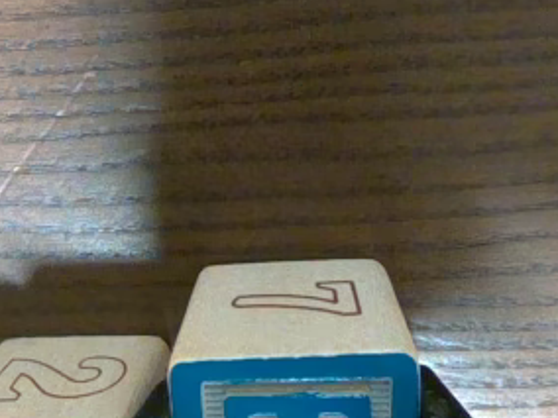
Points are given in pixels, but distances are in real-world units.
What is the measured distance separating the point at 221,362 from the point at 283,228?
0.031 meters

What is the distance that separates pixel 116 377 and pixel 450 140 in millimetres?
62

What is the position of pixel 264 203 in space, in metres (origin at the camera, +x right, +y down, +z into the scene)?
(-0.002, -0.001, 0.102)

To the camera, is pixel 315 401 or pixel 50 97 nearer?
pixel 315 401

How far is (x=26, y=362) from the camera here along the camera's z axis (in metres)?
0.101

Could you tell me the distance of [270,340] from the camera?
0.263 ft

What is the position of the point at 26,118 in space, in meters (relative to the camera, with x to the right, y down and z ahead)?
(-0.040, -0.014, 0.100)

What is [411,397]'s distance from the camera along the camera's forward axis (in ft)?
0.253

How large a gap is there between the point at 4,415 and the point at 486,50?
86mm

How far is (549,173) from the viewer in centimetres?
9.9

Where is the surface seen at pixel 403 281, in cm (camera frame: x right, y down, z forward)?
(2.0, 1.2, 10.5)

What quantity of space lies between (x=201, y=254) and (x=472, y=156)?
4.6 centimetres

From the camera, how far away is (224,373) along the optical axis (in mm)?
77

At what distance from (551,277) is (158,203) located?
6.5 cm

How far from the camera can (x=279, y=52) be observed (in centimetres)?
9.6

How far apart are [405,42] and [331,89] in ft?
0.043

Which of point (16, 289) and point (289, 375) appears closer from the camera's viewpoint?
point (289, 375)

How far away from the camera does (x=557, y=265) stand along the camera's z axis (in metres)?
0.103

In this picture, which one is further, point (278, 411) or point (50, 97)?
point (50, 97)

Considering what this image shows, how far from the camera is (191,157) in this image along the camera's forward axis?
0.101m

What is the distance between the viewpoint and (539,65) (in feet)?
0.311
